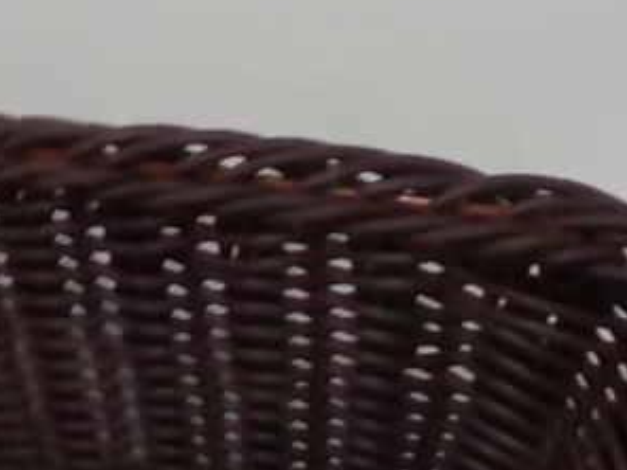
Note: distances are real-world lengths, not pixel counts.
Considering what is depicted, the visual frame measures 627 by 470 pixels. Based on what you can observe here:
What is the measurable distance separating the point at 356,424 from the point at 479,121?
0.159m

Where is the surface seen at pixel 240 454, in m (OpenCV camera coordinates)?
(-0.018, 0.053, 0.309)

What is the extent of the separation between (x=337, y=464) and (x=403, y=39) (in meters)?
0.186

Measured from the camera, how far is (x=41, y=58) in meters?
0.430

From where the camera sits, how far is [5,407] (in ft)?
1.008

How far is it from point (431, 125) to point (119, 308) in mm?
171

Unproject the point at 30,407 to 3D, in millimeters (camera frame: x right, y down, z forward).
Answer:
(-67, 41, 306)

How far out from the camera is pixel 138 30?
17.32 inches

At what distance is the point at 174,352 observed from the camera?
0.946 ft

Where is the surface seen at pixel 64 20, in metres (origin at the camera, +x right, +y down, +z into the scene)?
(-0.086, -0.074, 0.441)

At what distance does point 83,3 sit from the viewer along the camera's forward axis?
0.446 meters

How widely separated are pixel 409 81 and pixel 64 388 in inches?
7.22

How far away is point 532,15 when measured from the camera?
458mm

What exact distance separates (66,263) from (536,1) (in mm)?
247

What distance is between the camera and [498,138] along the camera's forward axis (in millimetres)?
421

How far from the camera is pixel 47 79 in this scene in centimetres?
42.5

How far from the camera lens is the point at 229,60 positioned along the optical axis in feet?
1.424
